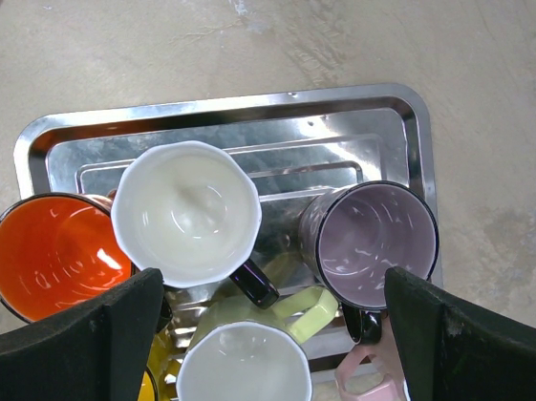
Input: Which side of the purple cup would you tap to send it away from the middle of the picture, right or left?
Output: Left
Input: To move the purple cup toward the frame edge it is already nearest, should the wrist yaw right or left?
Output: Left
